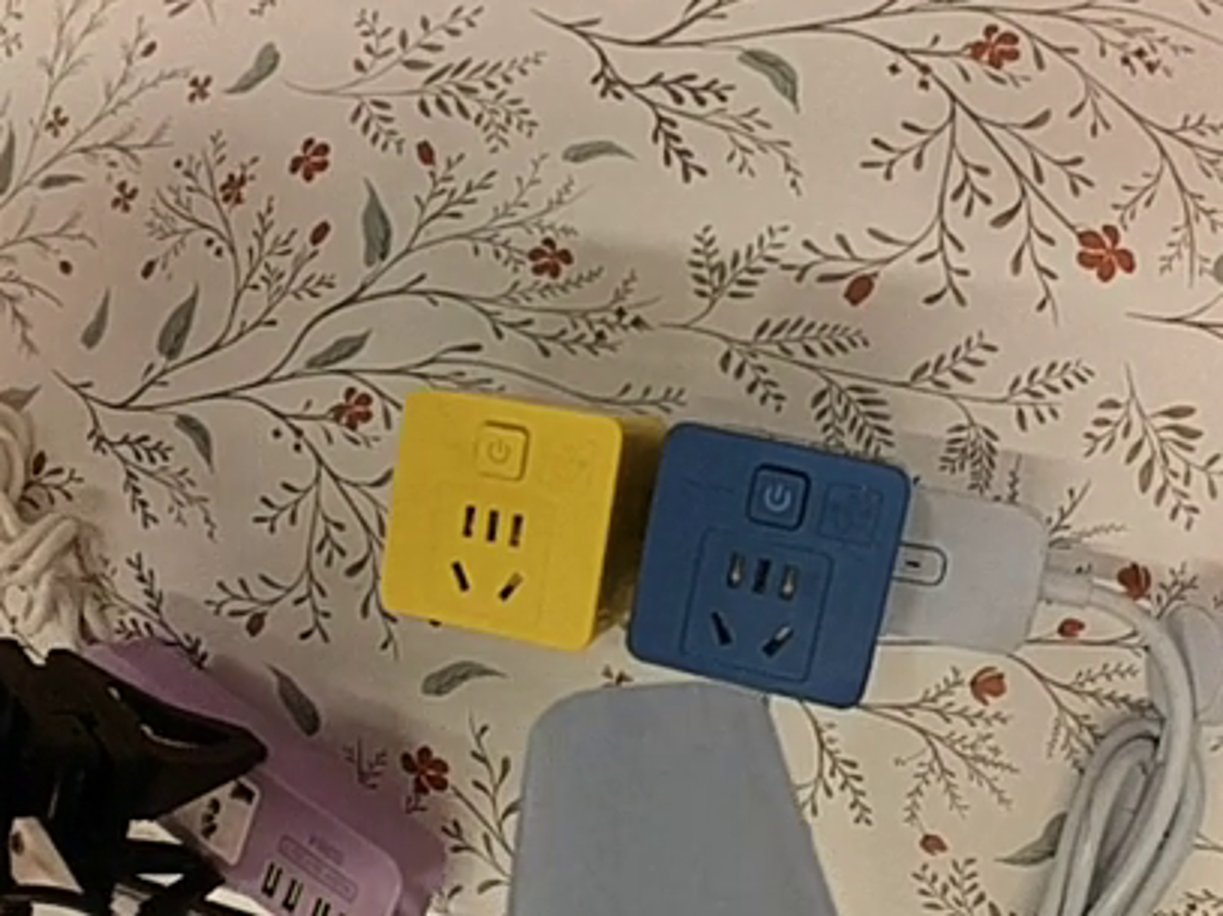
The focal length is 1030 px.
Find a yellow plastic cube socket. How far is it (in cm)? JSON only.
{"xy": [521, 506], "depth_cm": 25.0}
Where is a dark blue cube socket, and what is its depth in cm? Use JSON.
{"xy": [773, 536], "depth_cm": 23.8}
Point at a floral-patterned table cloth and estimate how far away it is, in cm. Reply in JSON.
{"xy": [1146, 178], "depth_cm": 29.1}
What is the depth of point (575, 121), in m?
0.326
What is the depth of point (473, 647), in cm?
34.9
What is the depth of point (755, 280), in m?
0.319
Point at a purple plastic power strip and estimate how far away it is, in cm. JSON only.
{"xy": [341, 866], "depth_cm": 31.0}
